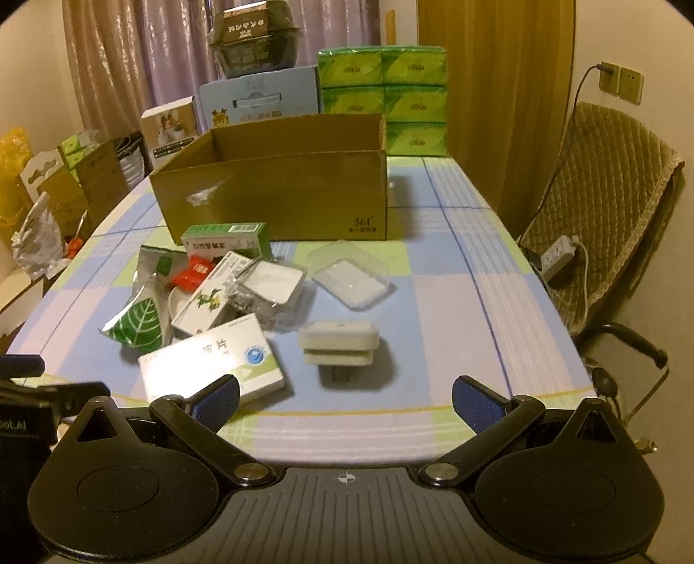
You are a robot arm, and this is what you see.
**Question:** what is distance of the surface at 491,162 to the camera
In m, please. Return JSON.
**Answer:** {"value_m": 0.878}

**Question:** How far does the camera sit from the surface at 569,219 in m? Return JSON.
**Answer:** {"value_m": 0.737}

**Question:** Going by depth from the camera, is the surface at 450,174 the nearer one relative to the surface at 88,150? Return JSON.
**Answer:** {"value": true}

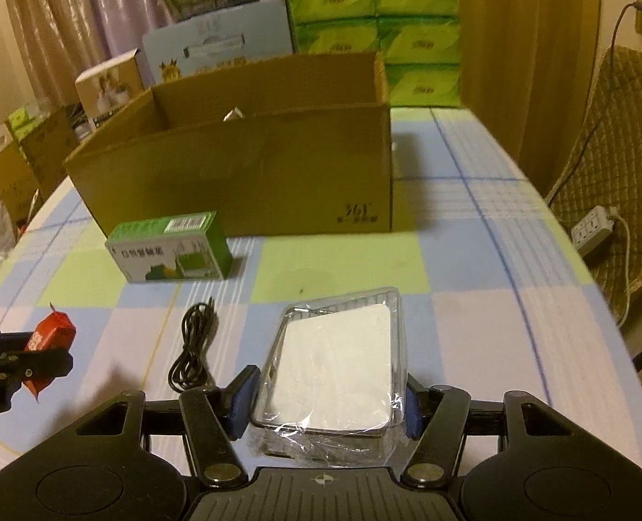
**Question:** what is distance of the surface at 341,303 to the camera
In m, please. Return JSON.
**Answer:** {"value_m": 0.141}

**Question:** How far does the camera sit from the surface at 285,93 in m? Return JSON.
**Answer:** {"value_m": 0.432}

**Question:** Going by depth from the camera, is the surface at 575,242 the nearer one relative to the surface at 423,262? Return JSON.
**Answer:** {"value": false}

